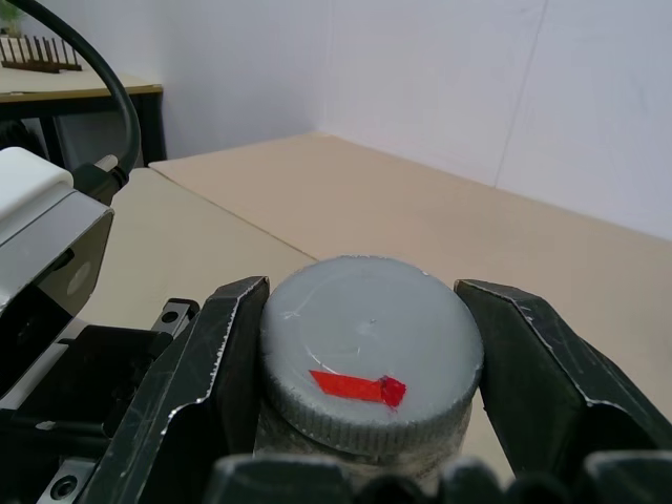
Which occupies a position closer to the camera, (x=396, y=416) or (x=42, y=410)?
(x=396, y=416)

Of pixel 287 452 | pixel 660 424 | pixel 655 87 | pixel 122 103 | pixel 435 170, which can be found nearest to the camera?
pixel 660 424

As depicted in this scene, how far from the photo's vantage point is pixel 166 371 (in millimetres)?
62

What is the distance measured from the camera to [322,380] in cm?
7.3

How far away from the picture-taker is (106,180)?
13.0 centimetres

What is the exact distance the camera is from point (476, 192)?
2.127ft

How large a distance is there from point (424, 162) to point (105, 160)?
0.664 m

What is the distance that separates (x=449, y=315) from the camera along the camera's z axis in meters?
0.086

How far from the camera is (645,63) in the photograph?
20.01 inches

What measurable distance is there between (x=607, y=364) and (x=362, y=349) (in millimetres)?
39

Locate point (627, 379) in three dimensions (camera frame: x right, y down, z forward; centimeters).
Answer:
(4.4, 1.9, 6.0)

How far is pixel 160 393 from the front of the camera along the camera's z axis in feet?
0.196

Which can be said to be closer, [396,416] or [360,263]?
[396,416]

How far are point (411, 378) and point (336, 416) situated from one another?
15 mm

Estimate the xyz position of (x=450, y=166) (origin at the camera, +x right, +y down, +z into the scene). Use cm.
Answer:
(21.1, -14.7, 71.1)

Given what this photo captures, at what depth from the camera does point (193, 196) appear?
0.546 meters

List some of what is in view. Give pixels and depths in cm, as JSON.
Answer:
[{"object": "lid", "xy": [369, 342], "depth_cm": 7.9}]
